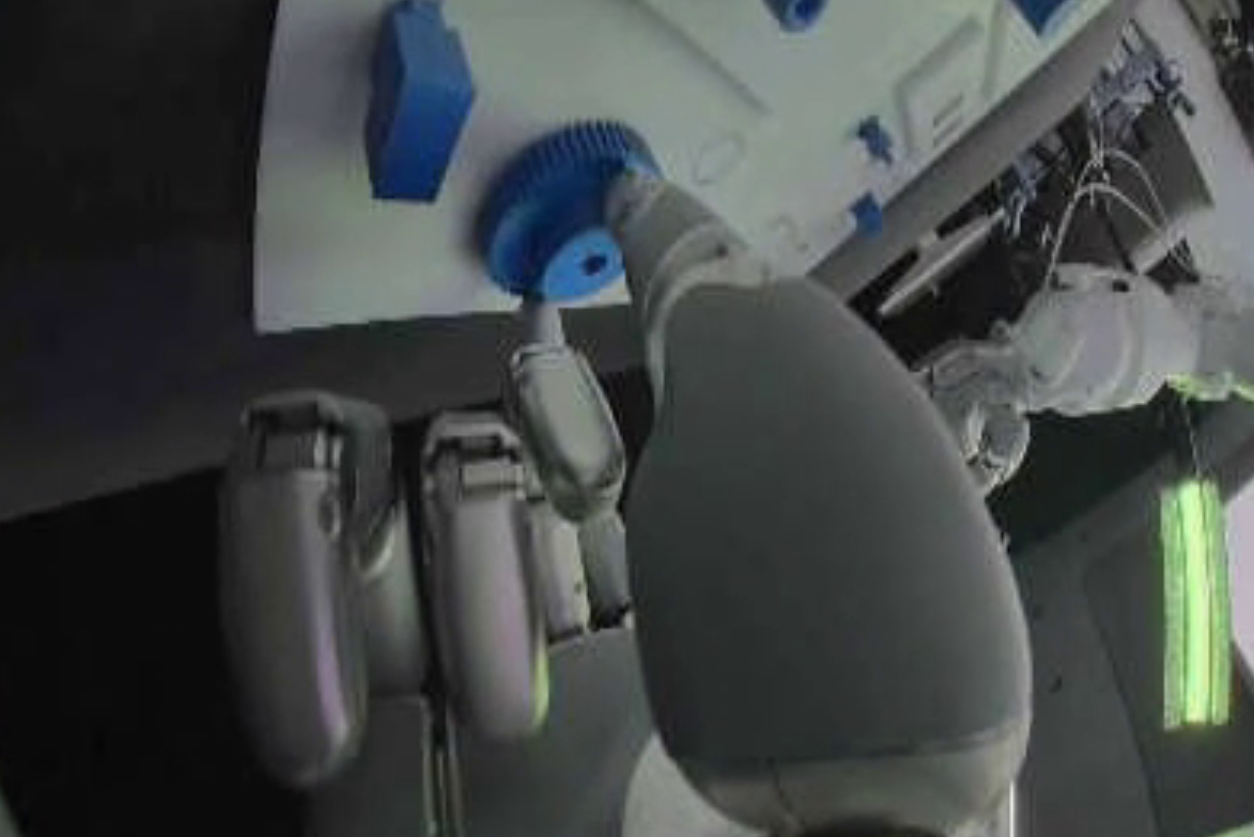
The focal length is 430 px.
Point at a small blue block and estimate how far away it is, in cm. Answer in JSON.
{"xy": [421, 84], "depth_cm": 5.4}
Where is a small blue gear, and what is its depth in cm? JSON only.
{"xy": [546, 235], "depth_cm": 12.0}
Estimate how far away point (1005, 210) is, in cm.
119.5
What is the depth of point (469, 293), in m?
0.151
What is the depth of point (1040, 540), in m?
2.001
